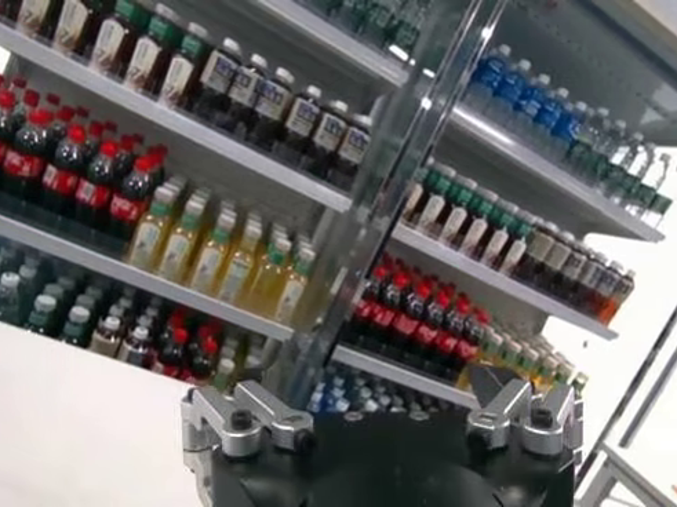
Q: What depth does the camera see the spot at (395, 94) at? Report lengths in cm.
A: About 111.5 centimeters from the camera.
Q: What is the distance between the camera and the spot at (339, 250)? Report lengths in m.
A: About 1.089 meters.
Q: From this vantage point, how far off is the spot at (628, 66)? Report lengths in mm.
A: Approximately 1382 millimeters.
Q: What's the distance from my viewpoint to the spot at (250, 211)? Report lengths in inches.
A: I'd estimate 51.7 inches.
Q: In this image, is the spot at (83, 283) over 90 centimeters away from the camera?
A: Yep
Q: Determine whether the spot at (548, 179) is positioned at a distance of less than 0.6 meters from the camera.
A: Nope
